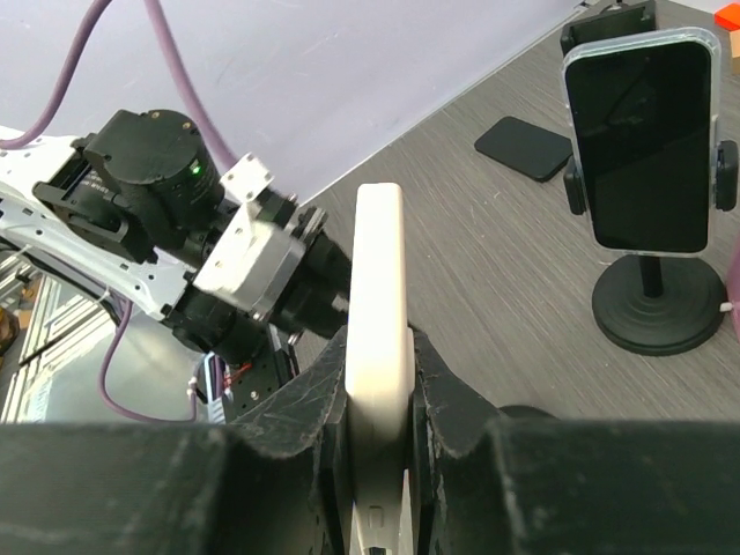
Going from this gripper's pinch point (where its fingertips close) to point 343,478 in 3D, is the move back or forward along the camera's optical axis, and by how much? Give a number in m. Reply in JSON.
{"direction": "back", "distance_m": 0.064}

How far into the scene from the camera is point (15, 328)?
120.42 inches

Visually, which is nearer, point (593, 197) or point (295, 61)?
point (593, 197)

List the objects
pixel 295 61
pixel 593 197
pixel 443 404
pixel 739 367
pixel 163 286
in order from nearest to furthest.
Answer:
pixel 443 404
pixel 593 197
pixel 739 367
pixel 163 286
pixel 295 61

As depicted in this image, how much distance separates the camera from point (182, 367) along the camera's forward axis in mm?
769

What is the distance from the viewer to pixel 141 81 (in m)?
0.731

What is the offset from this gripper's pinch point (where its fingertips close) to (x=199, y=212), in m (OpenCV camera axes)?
(-0.114, -0.059, 0.179)

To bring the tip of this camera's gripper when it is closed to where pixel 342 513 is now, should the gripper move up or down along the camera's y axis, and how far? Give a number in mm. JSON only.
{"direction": "down", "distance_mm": 24}

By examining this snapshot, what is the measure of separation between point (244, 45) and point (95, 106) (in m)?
0.232

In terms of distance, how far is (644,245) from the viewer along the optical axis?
33.1 centimetres

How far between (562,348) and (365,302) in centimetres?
42.8

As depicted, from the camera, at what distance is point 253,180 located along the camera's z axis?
25.6 cm

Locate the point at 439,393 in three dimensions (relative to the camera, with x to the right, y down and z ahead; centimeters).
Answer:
(1.3, 2.1, 9.1)

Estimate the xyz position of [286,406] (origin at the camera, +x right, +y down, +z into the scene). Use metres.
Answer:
(-0.014, 0.022, 0.086)

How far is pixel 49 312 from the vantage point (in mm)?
1115

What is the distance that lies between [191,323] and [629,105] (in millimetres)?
502

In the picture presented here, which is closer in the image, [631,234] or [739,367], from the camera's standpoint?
[631,234]

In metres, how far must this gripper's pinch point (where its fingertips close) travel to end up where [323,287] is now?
0.171

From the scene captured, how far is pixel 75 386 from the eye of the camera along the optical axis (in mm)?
886

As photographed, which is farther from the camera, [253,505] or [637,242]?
[637,242]

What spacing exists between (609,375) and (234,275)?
0.360 meters

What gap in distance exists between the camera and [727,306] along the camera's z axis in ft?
1.342

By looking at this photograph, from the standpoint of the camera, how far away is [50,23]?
25.96 inches

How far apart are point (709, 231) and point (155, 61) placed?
721 mm

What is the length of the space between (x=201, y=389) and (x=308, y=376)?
0.668m

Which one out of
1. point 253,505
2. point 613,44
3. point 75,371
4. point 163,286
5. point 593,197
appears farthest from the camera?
point 75,371

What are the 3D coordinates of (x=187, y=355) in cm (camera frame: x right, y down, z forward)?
(-27.8, 12.0, 77.8)
